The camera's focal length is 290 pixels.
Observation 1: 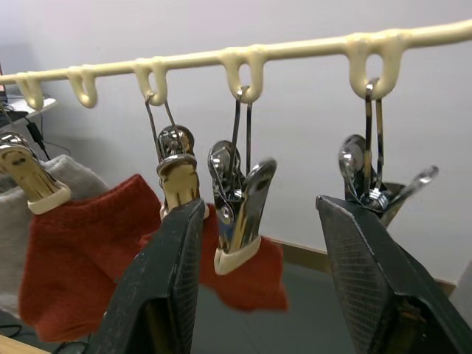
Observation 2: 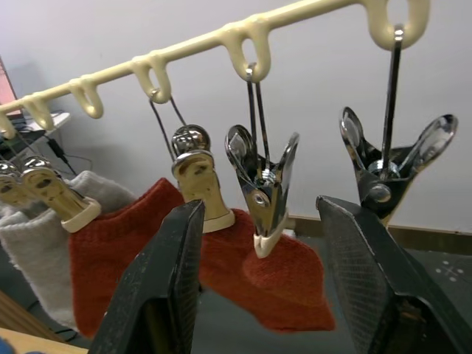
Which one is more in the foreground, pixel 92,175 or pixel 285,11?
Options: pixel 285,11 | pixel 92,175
pixel 285,11
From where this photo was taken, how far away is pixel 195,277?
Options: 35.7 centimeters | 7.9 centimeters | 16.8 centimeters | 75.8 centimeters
7.9 centimeters
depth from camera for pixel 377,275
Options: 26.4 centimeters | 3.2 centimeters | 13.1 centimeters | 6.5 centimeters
6.5 centimeters
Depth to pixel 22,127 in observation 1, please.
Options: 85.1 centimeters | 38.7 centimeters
85.1 centimeters
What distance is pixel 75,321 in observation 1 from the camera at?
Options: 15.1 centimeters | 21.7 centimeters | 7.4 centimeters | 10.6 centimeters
21.7 centimeters
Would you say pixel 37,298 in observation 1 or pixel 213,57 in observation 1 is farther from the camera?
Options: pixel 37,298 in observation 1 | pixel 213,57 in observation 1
pixel 37,298 in observation 1
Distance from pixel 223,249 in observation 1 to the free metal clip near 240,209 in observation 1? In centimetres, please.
2.7 centimeters
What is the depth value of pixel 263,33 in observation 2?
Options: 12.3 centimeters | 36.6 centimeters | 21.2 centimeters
12.3 centimeters
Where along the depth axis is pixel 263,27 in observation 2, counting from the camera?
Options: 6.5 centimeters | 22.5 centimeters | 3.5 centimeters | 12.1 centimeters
12.1 centimeters
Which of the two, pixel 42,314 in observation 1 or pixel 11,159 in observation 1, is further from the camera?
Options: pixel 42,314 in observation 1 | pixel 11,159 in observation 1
pixel 42,314 in observation 1
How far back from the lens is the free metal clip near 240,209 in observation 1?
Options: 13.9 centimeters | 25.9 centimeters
13.9 centimeters
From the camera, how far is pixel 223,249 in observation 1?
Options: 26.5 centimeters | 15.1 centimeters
15.1 centimeters
